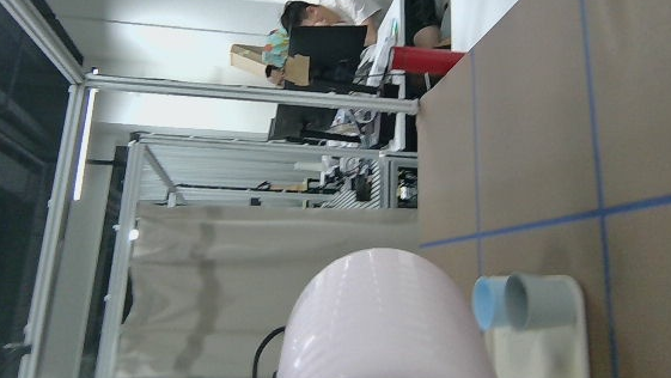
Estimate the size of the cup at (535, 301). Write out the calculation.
Physical size: about 9.2 cm
Endpoints: (505, 301), (574, 301)
Apparent size = 574 - 505 = 69 px
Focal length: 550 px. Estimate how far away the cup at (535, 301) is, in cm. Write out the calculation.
Depth = focal length * physical size / apparent size = 550 * 9.2 / 69 = 73.3 cm
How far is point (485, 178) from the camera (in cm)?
109.7
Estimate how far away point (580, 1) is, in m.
0.807
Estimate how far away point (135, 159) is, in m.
2.050
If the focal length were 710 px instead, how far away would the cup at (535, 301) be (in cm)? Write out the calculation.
Depth = focal length * physical size / apparent size = 710 * 9.2 / 69 = 94.7 cm
